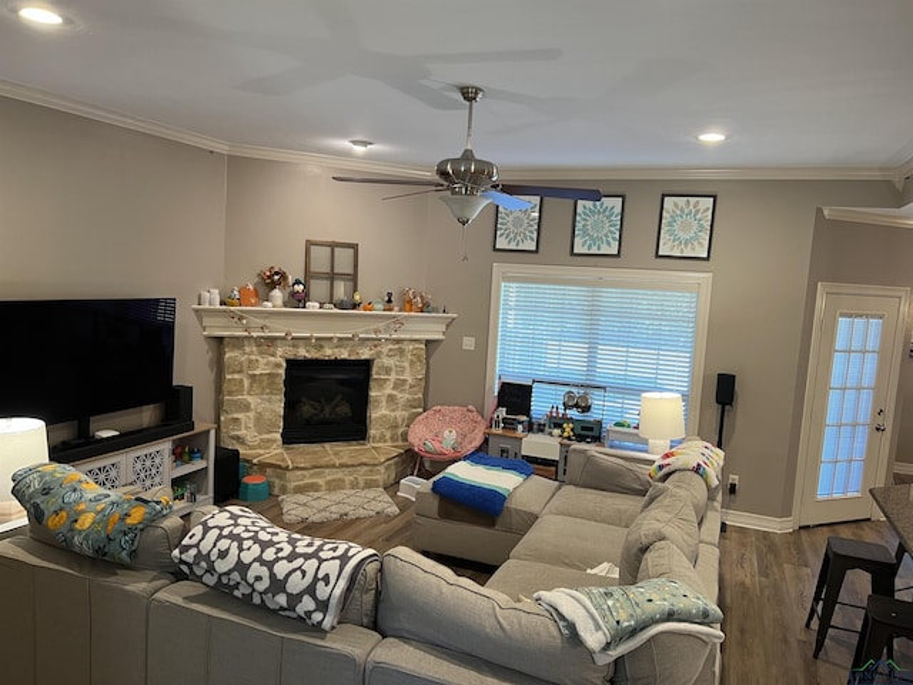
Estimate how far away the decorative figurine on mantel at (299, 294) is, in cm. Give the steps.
Edge pixels: (297, 277), (298, 308)
Physical size ≈ 25.9 cm
Size in the image = √((298 - 297)² + (308 - 277)²) = 31 px
Focal length ≈ 670 px
Depth = focal length × physical size / size in the image = 670 × 25.9 / 31 = 559.8 cm
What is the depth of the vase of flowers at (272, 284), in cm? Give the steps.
Edge pixels: (269, 266), (283, 306)
Physical size ≈ 35.1 cm
Size in the image = √((283 - 269)² + (306 - 266)²) = 42 px
Depth = focal length × physical size / size in the image = 670 × 35.1 / 42 = 559.9 cm
